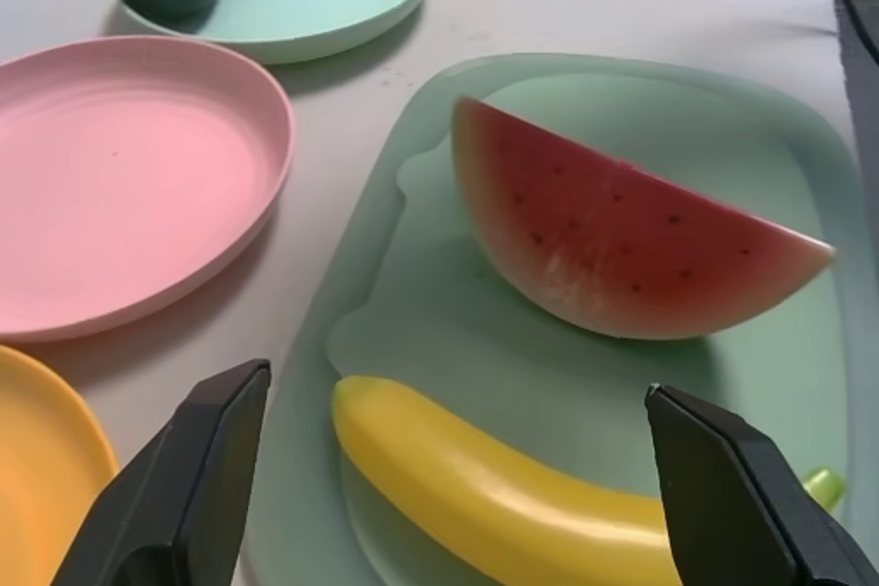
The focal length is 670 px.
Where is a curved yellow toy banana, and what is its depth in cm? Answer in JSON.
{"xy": [582, 546], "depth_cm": 17.0}
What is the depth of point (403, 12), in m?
0.377
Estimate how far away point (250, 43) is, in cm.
34.2
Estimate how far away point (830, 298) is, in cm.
26.0
